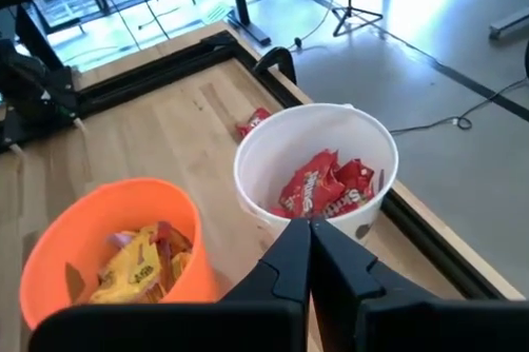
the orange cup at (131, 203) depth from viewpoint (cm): 33
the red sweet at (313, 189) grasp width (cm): 6
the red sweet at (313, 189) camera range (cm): 34
